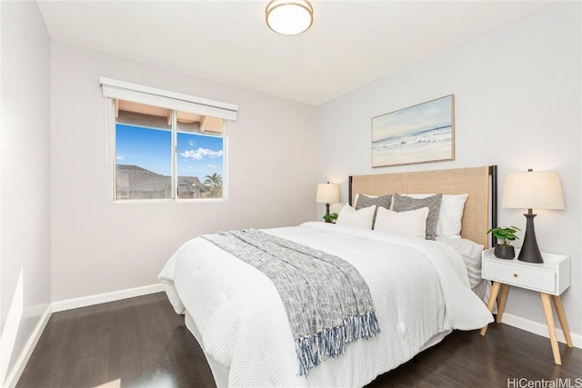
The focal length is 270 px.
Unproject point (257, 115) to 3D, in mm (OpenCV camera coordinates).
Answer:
(-486, -1144, 3883)

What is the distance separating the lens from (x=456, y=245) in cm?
231

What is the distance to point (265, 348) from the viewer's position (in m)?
1.14

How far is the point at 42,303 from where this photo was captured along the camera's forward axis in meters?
2.26

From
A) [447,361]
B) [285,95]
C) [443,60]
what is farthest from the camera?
[285,95]

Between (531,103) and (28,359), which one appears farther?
(531,103)

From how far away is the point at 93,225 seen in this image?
278 cm

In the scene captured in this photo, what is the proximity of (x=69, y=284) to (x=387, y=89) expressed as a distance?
4158 millimetres

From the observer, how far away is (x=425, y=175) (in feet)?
9.53

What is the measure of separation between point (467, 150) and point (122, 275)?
3848 millimetres

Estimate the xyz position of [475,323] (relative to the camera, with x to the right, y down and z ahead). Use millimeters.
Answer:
(1281, 905, 1847)

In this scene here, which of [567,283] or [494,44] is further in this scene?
[494,44]

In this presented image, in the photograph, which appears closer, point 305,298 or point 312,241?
point 305,298

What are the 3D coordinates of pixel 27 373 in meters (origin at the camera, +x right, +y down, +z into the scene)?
(-1.66, 1.14, 1.68)

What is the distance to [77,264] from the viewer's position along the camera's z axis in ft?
8.86

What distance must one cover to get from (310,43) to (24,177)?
2571mm

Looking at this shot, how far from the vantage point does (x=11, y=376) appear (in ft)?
5.07

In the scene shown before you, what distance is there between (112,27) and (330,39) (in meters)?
2.01

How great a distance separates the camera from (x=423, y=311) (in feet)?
5.54

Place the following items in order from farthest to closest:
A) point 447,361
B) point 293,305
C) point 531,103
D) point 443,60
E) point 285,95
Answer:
point 285,95
point 443,60
point 531,103
point 447,361
point 293,305

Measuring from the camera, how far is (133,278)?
2.98 metres

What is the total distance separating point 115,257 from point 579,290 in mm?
4150

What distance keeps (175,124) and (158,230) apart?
1.33 meters
